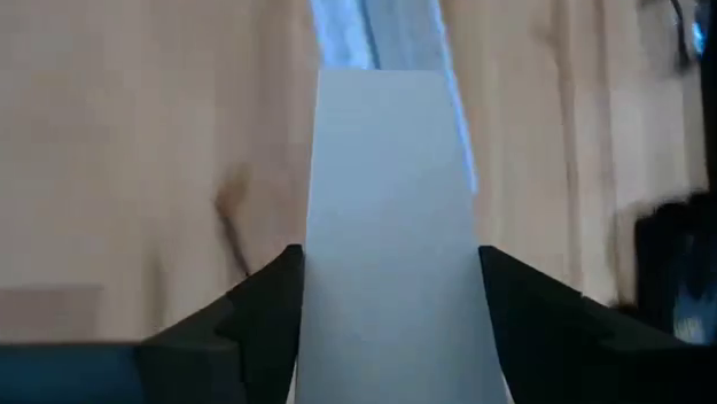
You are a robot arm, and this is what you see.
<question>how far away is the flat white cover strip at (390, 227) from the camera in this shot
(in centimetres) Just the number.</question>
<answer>10.0</answer>
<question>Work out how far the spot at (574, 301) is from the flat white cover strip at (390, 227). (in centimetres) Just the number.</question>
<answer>4.5</answer>
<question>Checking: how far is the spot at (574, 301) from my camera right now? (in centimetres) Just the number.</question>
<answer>7.2</answer>
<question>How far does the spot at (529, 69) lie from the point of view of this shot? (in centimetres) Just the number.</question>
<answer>27.7</answer>
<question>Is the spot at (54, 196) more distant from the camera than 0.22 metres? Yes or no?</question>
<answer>no</answer>
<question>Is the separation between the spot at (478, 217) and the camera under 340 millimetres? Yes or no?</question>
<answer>yes</answer>
